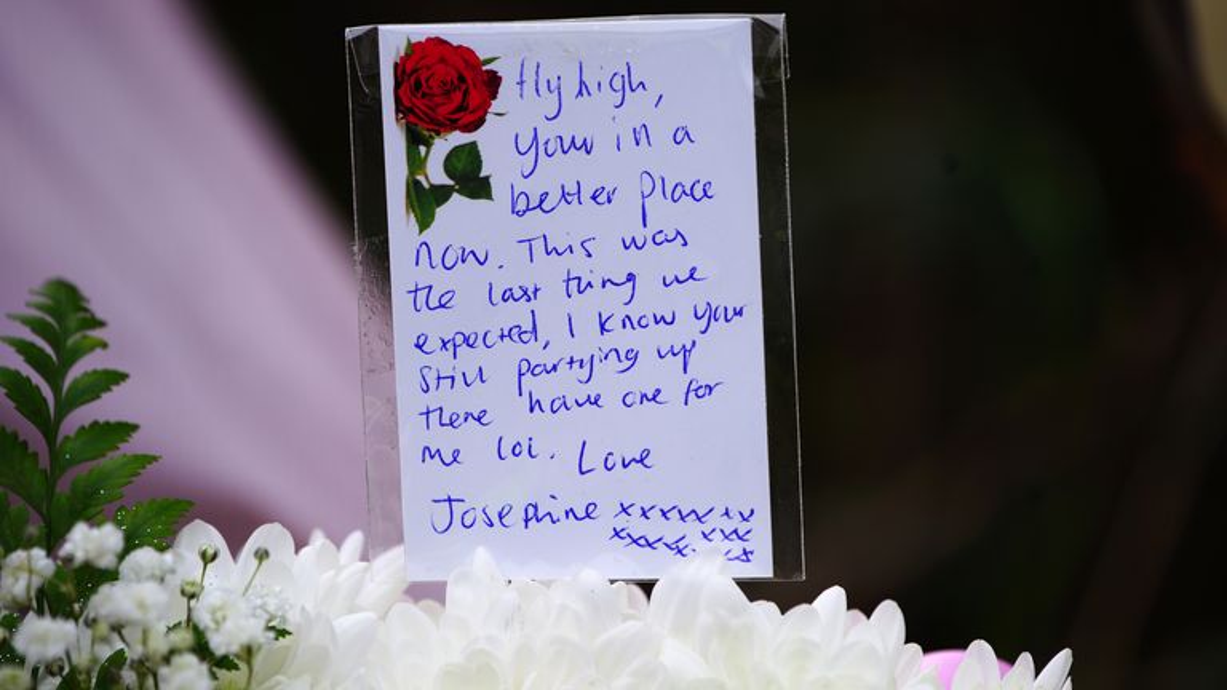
width of the green leaf at 103,486? Use a full sentence.
To fit around the green leaf at 103,486, the fingers should spread 8 mm.
Longest side of the printed rose image at 440,114 — how long? Use a full sentence.
The longest side of the printed rose image at 440,114 is approximately 44 mm.
Would the handwritten note make it through a 50 mm-wide passage?
no
The printed rose image at 440,114 — depth? Use a full sentence.
The camera is separated from the printed rose image at 440,114 by 386 mm.
Which is bigger, the green leaf at 103,486 or the handwritten note? Use a full sentence.
When the handwritten note is compared to the green leaf at 103,486, the one with the greater longest dimension is the handwritten note.
open gripper how much for the printed rose image at 440,114? Use a full sentence.
The width of the printed rose image at 440,114 is 23 mm.
